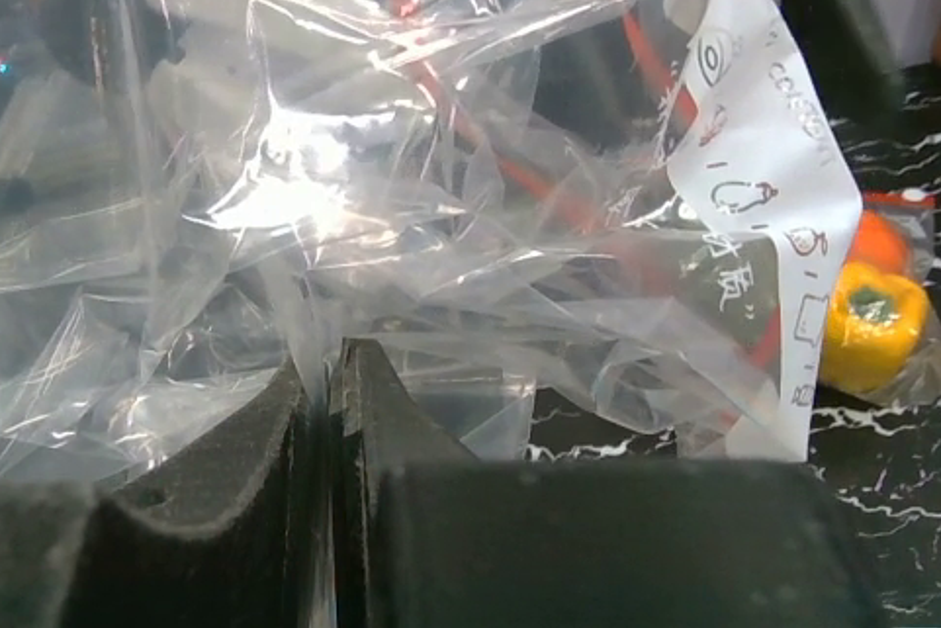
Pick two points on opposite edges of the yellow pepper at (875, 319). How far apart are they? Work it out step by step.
Actual size ≈ 8.2 cm
Opposite edges: (852, 392), (890, 275)
Size in pixels = √((890 − 852)² + (392 − 275)²) = 123 px
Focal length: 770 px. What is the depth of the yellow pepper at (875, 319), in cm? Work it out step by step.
Distance = focal length × actual size / size in pixels = 770 × 8.2 / 123 = 51.3 cm
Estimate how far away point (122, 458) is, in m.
0.144
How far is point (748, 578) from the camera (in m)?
0.031
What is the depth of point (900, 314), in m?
0.493
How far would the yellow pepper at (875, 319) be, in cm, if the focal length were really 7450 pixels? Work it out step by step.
Distance = focal length × actual size / size in pixels = 7450 × 8.2 / 123 = 496.7 cm
